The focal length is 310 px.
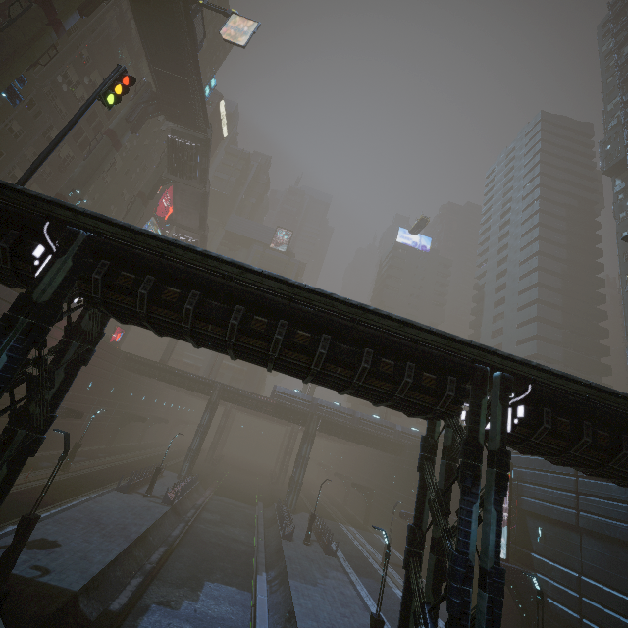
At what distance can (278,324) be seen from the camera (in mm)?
9273

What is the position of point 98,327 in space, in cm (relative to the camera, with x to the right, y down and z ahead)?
(-759, 47, 1107)

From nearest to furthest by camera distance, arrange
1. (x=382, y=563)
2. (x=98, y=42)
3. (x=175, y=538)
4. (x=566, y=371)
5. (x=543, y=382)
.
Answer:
(x=543, y=382) → (x=175, y=538) → (x=382, y=563) → (x=98, y=42) → (x=566, y=371)

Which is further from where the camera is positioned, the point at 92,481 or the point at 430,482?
the point at 92,481

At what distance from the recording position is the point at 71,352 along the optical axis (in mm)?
10945

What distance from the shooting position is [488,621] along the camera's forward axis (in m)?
7.90

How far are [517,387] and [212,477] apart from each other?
50.3 metres

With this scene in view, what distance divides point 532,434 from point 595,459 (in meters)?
2.40

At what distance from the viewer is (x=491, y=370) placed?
10.6 metres

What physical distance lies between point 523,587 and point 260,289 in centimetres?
2504

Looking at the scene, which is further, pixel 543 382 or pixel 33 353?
pixel 33 353

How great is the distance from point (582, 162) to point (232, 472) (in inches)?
3600

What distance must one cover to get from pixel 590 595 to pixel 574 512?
383cm

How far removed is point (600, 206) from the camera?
6322 centimetres

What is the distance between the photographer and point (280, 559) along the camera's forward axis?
24344 millimetres

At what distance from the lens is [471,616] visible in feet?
28.3

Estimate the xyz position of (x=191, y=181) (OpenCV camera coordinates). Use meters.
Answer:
(-16.66, -18.13, 42.81)

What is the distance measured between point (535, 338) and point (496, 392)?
45.7 metres

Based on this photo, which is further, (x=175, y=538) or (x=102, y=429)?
(x=102, y=429)

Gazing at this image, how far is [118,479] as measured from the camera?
30.4m

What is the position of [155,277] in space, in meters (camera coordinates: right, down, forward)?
(-4.70, -1.09, 9.30)

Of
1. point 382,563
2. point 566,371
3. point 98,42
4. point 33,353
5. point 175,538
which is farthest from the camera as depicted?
point 566,371

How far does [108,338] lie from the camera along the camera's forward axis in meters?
42.8
